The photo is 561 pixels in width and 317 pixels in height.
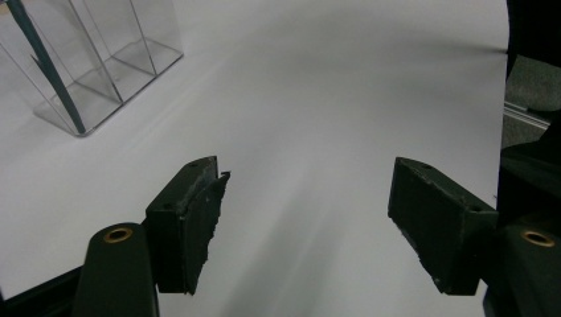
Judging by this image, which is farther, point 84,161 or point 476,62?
point 476,62

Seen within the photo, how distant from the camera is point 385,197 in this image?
21.3 centimetres

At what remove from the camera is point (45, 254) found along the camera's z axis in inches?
6.81

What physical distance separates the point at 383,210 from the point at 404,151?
0.203 ft

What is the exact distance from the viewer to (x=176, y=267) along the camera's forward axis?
7.0 centimetres

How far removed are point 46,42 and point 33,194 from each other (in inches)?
3.97

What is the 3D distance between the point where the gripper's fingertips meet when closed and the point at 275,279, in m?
0.091

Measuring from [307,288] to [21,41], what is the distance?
21.6 cm

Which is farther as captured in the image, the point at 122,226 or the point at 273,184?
the point at 273,184

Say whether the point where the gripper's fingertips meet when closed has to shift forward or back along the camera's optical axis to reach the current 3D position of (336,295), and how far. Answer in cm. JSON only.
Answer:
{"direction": "forward", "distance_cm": 5.8}

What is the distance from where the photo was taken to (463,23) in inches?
14.25

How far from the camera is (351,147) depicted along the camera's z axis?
0.237 m

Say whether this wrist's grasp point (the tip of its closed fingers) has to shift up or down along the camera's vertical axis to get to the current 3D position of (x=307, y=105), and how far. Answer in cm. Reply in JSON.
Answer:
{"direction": "up", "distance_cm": 5.6}

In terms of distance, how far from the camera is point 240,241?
7.34 inches

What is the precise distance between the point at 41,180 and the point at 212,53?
0.182m

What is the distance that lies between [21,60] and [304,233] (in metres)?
0.199

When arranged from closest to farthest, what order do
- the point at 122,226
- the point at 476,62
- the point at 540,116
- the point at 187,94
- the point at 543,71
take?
1. the point at 122,226
2. the point at 187,94
3. the point at 476,62
4. the point at 540,116
5. the point at 543,71

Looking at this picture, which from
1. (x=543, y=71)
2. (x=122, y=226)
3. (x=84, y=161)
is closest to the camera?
(x=122, y=226)

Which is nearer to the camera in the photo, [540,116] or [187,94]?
[187,94]

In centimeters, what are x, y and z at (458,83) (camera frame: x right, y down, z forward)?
(18.3, -7.7, 29.4)

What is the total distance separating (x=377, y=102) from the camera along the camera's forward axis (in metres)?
0.270

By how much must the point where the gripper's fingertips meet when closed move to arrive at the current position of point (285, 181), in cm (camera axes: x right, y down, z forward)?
(-0.6, 1.0, 10.1)

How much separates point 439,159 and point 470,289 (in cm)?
18.7

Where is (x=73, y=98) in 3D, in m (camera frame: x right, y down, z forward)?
(-0.145, -0.042, 0.200)

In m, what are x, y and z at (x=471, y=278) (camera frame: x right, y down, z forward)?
(0.048, 0.030, 0.072)

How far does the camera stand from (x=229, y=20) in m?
0.329

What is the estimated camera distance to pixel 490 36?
1.142 ft
